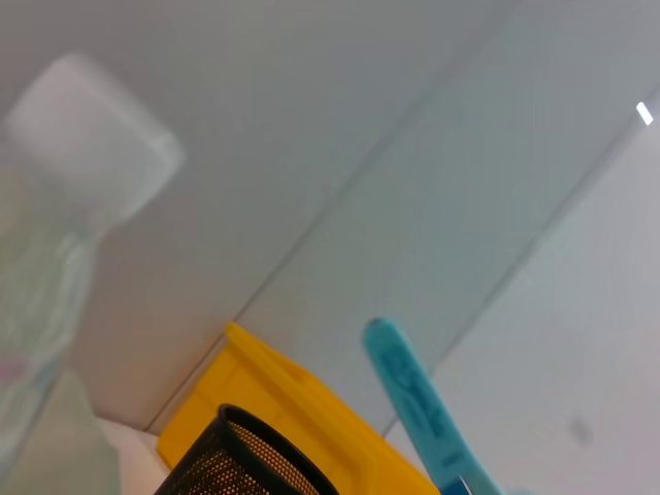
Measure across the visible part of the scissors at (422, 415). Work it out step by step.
Actual size ≈ 1.7 cm
Opposite edges: (405, 427), (442, 404)
Apparent size = √((442 - 405)² + (427 - 404)²) = 44 px
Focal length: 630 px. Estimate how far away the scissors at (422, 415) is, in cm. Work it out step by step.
Depth = focal length × actual size / apparent size = 630 × 1.7 / 44 = 24.3 cm
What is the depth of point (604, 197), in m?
0.89
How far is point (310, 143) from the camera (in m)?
0.52
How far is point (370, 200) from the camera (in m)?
0.61
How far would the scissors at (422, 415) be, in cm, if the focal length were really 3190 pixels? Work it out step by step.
Depth = focal length × actual size / apparent size = 3190 × 1.7 / 44 = 123.2 cm
